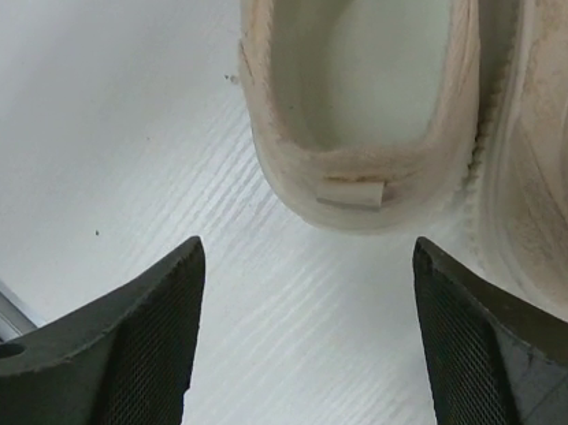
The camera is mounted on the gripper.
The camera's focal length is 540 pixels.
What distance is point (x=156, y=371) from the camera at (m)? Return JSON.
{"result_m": 0.107}
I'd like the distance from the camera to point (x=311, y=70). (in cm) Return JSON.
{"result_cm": 21.0}
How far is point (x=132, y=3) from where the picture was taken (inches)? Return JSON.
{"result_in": 8.8}
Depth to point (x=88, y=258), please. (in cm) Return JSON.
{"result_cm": 24.1}
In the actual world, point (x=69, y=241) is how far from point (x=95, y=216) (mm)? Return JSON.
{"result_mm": 17}
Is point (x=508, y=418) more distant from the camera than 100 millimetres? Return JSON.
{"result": false}
